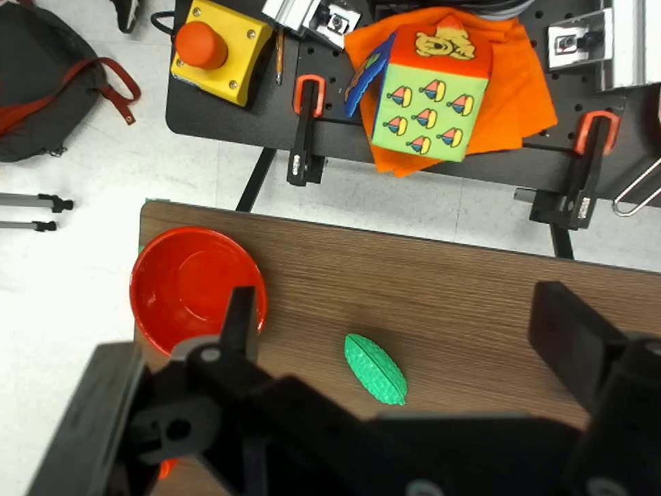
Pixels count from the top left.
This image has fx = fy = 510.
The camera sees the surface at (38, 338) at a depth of 141.7 centimeters.
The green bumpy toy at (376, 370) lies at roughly 54.9 centimeters from the camera.
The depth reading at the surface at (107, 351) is 11.2 centimeters.
